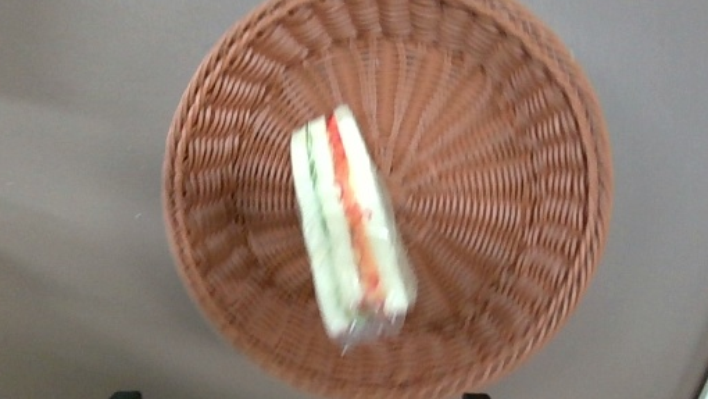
estimated width of the basket (cm): 28.7
estimated depth of the basket (cm): 37.6
the sandwich at (350, 228) distance from the basket at (510, 138) (cm): 14.3
the sandwich observed depth (cm): 31.4
